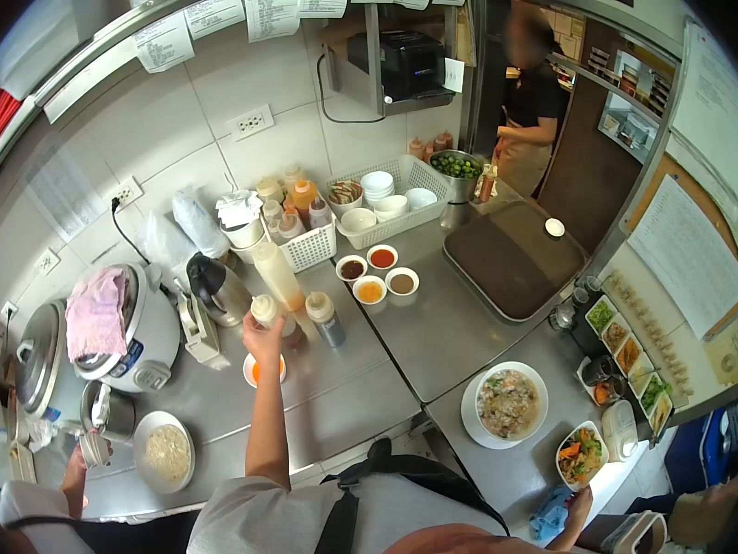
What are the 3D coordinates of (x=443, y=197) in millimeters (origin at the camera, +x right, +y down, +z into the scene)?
(241, -258, 877)

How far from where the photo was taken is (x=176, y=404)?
0.60 metres

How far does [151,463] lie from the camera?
43.7cm

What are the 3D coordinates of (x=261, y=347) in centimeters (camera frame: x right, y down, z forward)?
(-20.3, 13.3, 50.1)

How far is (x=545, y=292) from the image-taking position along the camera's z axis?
722 millimetres

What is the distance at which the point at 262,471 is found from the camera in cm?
34.7

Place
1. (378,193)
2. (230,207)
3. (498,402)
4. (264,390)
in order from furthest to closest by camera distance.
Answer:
1. (378,193)
2. (230,207)
3. (498,402)
4. (264,390)

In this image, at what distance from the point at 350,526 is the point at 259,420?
30.5cm

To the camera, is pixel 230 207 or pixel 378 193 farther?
pixel 378 193

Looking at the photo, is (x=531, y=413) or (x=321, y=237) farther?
(x=321, y=237)

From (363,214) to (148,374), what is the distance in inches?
30.62

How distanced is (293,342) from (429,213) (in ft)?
1.82

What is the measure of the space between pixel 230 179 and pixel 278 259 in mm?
318

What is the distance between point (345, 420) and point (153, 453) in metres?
0.51

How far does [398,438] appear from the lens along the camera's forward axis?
48.73 inches

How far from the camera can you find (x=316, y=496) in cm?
21.6

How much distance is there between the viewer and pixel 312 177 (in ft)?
2.77

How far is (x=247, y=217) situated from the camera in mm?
727

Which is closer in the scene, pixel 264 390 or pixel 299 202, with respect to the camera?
pixel 264 390

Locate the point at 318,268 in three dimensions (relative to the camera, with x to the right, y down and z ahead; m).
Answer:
(-0.148, -0.026, 0.836)

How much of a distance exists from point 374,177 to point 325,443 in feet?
2.56

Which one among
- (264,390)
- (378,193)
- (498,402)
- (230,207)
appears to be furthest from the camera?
(378,193)

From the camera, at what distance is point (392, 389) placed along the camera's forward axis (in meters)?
0.63
